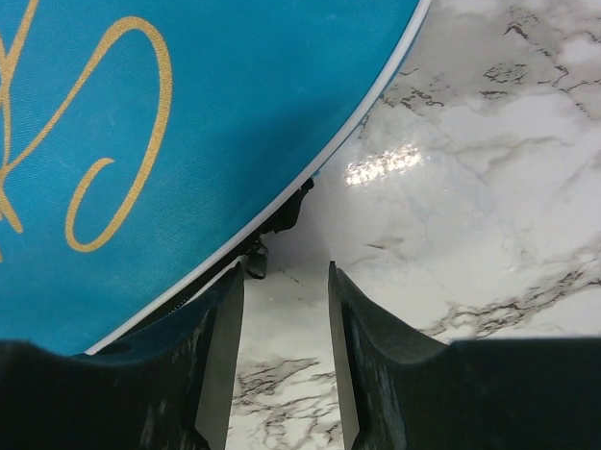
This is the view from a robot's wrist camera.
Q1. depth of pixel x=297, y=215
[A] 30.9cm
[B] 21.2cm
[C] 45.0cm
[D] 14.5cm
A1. D

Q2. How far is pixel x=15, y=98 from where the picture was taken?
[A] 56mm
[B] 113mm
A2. B

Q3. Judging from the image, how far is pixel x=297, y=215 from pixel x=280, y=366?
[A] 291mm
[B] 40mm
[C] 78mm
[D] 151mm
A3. C

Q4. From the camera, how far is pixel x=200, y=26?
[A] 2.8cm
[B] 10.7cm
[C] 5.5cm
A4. B

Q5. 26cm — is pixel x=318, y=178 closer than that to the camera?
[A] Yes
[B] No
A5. A

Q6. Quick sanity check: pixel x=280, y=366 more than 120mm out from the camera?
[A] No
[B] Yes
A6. B

